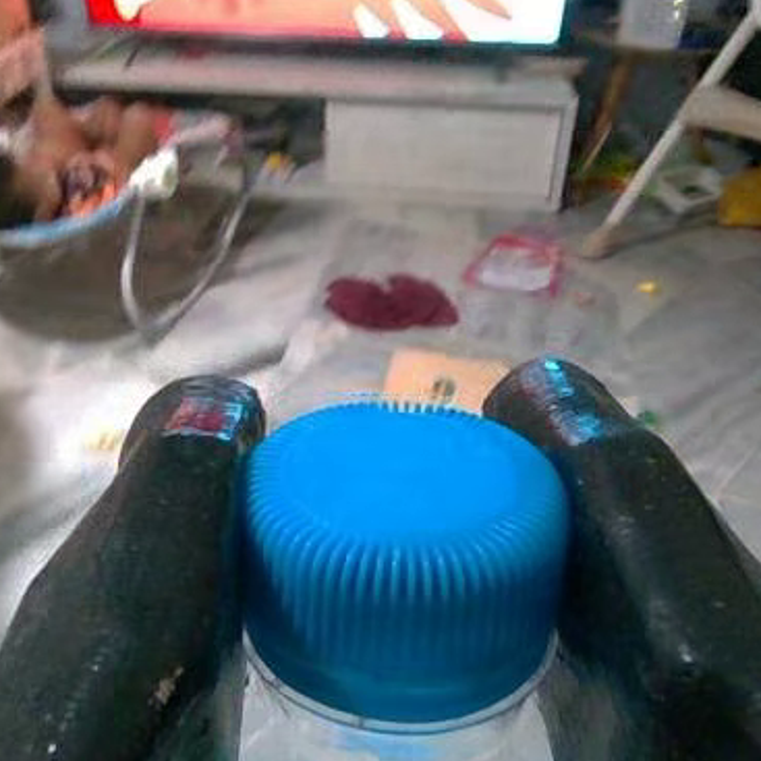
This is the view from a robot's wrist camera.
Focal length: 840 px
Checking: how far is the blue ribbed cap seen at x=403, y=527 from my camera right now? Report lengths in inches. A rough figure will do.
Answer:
3 in
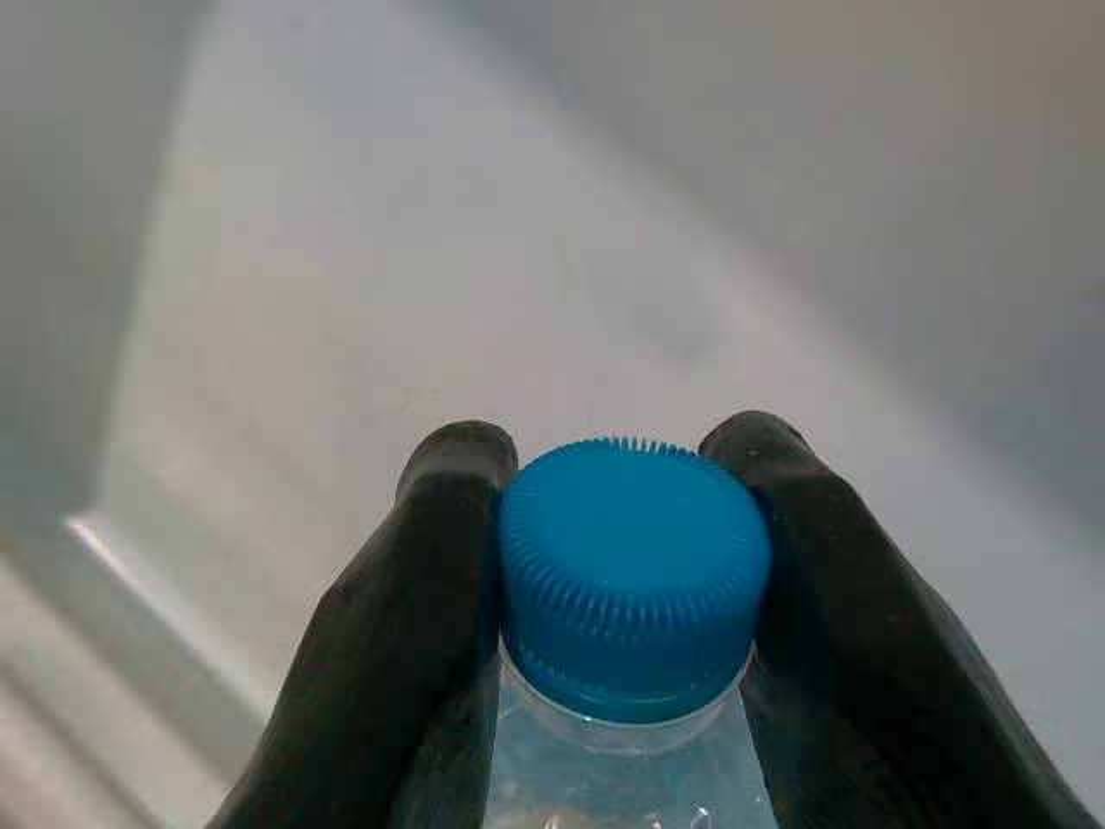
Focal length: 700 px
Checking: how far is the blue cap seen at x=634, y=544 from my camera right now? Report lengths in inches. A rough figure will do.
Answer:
3 in
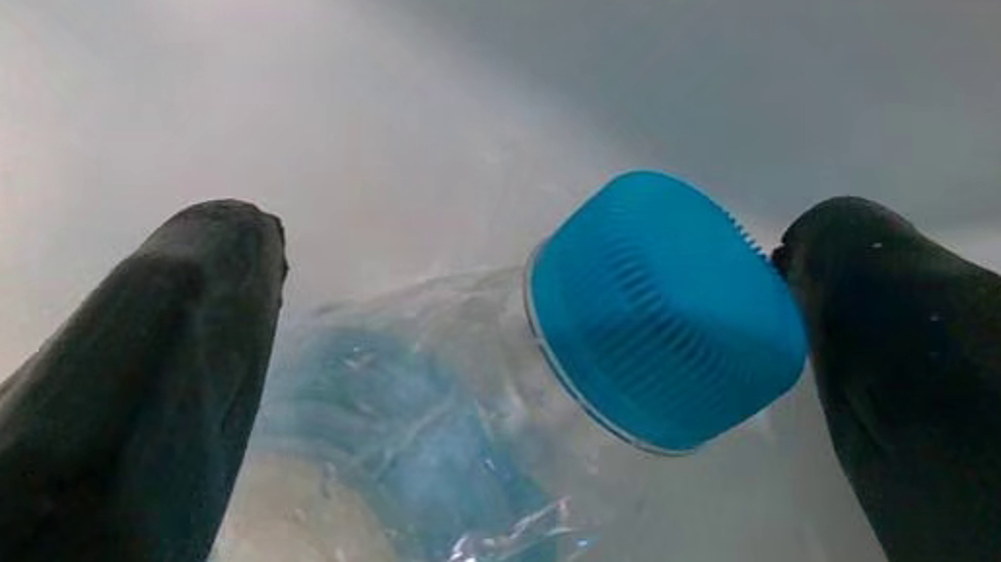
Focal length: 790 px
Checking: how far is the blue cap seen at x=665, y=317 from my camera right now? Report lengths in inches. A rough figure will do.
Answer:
3 in
